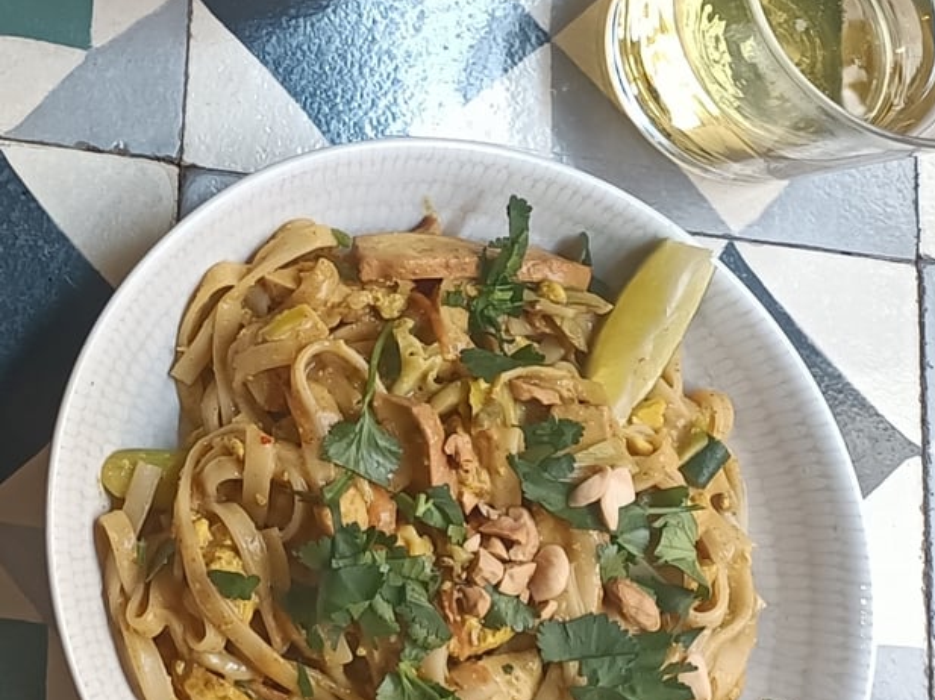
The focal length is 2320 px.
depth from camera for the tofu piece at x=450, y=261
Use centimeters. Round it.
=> 70 cm.
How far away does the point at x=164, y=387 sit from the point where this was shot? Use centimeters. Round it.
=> 69 cm.
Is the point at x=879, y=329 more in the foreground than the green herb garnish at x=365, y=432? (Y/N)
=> N.
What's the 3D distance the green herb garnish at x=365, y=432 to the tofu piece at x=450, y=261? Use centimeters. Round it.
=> 6 cm.
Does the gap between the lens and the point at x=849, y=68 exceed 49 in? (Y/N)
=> N.
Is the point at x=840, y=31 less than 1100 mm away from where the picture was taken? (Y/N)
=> Y.
